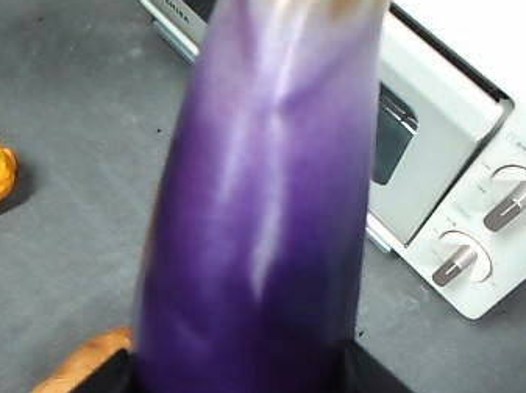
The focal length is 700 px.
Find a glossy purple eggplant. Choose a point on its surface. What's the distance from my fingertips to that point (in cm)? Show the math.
Where the fingertips would meet: at (238, 369), depth ≈ 12.3 cm
Glossy purple eggplant: at (253, 256), depth ≈ 9.4 cm
Ahead = object depth − fingertip depth = 9.4 − 12.3 = -2.9 cm
Right of the fingertips ≈ 0.2 cm
Down from the fingertips ≈ -2.2 cm
Total distance = √(ahead² + right² + down²) = √((-2.9)² + 0.2² + (-2.2)²) = 3.6 cm
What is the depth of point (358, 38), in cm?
9.7
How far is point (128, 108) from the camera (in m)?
0.555
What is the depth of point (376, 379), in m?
0.104
